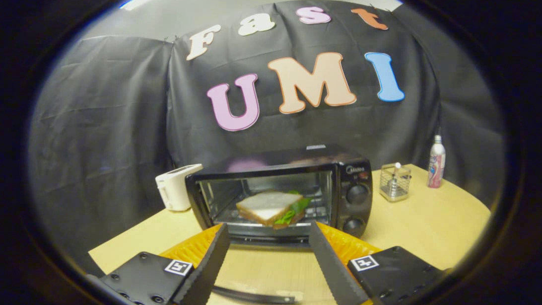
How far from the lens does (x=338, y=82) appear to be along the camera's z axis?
617 millimetres

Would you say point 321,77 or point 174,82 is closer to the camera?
point 321,77

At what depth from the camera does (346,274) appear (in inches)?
2.10

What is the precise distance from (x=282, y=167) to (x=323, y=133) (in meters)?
0.505

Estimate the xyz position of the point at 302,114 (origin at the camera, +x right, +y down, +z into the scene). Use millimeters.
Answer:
(139, -192, 696)

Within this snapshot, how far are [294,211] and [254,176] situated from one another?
0.360 feet

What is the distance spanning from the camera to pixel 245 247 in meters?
0.306

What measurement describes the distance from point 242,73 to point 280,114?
32.8 cm

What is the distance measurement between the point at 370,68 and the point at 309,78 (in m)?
0.314

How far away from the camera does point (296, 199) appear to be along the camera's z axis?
0.300 meters

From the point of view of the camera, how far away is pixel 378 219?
31.2cm

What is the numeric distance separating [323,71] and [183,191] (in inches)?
33.10

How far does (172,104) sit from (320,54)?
91.2 cm

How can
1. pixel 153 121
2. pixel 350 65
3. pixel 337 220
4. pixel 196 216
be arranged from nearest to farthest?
pixel 337 220, pixel 196 216, pixel 350 65, pixel 153 121

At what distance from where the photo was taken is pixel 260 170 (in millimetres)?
253

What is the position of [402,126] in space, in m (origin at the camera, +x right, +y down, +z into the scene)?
(0.625, -0.153, 0.576)

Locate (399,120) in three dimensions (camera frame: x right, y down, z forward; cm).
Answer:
(60.2, -18.3, 57.5)

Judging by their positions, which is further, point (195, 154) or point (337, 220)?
point (195, 154)

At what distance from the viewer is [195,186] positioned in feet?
0.935

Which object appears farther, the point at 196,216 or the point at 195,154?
the point at 195,154

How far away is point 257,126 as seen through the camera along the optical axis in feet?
2.523

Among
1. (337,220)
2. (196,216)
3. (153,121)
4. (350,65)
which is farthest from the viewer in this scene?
(153,121)

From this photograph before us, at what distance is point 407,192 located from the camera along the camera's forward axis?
34.4 centimetres
